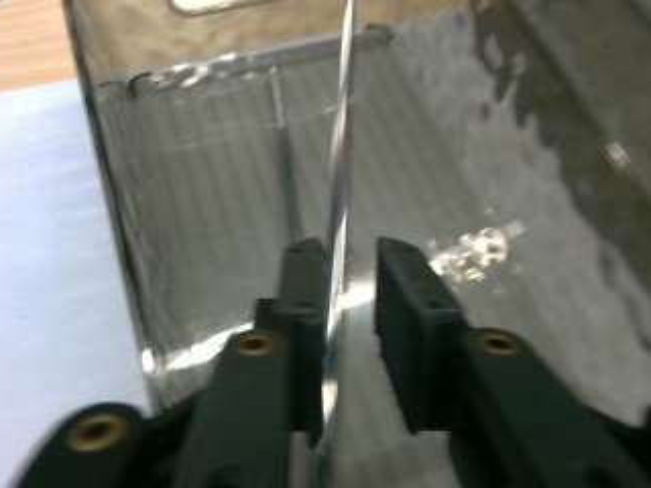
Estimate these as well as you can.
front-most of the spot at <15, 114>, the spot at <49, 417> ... the spot at <49, 417>
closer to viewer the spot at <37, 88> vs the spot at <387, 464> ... the spot at <387, 464>
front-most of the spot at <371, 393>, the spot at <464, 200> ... the spot at <371, 393>
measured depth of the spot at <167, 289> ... 0.181 m
